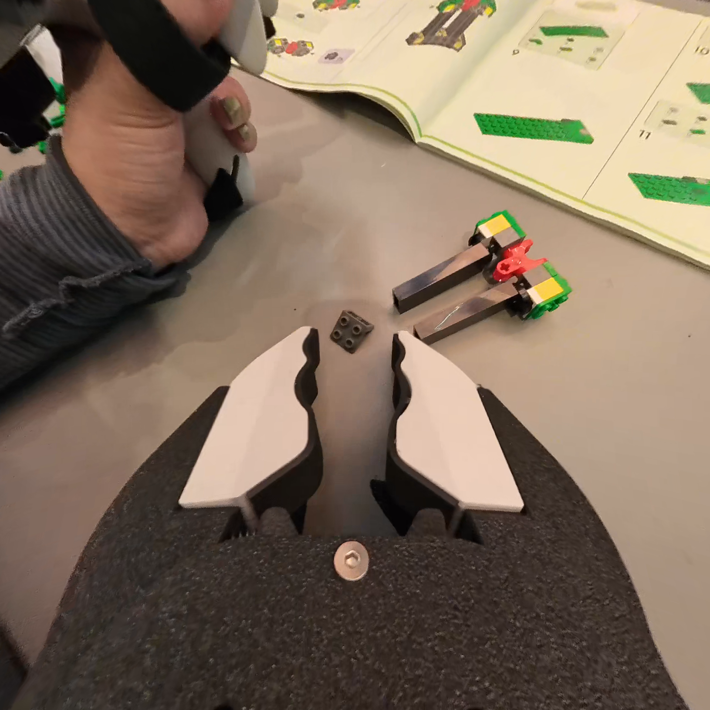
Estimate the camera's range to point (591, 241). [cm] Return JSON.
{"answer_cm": 15.8}
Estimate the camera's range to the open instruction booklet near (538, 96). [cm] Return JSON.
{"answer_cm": 18.8}
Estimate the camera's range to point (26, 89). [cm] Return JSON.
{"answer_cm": 13.2}
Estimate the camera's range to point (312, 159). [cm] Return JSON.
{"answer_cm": 19.6}
